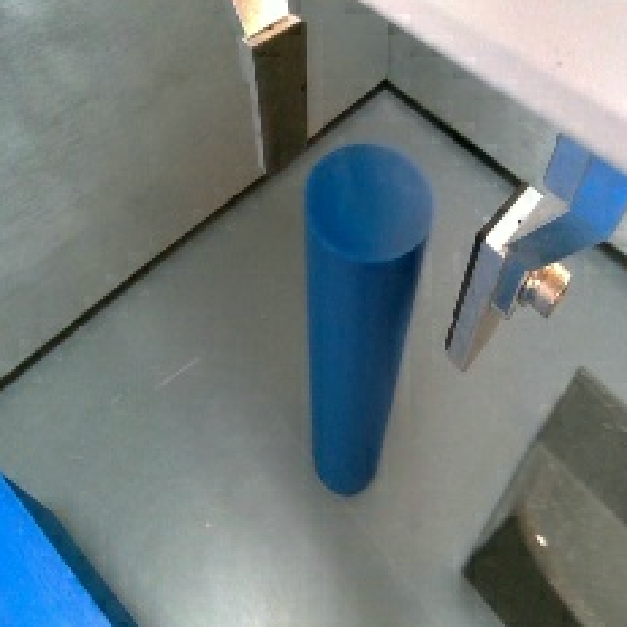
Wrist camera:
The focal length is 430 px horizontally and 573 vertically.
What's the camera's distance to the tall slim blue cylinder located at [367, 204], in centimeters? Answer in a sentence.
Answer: From the viewpoint of this photo, the tall slim blue cylinder located at [367, 204] is 12.8cm away.
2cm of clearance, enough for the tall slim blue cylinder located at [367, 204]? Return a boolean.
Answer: false
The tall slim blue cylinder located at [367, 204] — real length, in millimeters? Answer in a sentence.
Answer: End to end, the tall slim blue cylinder located at [367, 204] spans about 146mm.
